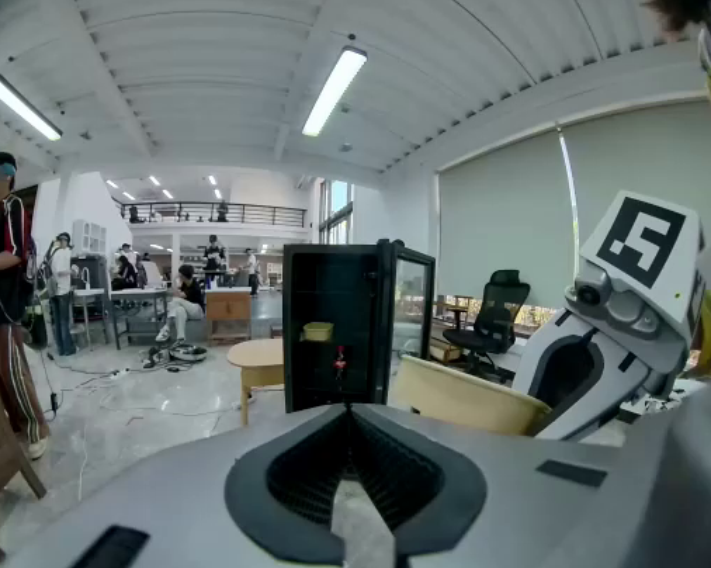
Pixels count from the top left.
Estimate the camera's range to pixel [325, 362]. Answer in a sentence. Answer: Pixel [325, 362] has a depth from the camera of 98cm.
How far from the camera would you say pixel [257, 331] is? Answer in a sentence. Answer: The estimated depth of pixel [257, 331] from the camera is 290cm.
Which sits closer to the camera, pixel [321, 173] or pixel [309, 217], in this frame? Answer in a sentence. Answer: Comparing pixel [321, 173] with pixel [309, 217], the nearer to the camera is pixel [321, 173].
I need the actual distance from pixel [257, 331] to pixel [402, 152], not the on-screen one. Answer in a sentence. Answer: Measured in 3D, the distance from pixel [257, 331] to pixel [402, 152] is 350cm.
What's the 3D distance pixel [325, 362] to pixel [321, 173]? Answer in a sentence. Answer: Pixel [321, 173] lies at a distance from pixel [325, 362] of about 316cm.
